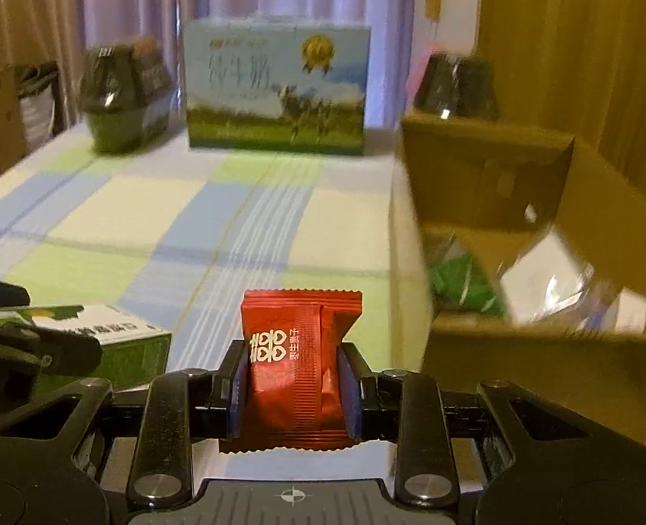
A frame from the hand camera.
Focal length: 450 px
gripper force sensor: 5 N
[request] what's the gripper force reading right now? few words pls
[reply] 5 N
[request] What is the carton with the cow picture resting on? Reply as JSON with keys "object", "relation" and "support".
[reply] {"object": "carton with cow picture", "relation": "on", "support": "table with checked cloth"}
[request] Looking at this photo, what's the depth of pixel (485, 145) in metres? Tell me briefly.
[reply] The depth is 0.465 metres.
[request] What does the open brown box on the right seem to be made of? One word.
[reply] Cardboard
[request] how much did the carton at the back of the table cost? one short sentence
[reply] I can't tell its price from the photo.
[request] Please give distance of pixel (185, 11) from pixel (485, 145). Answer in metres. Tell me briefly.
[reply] approx 1.344 metres
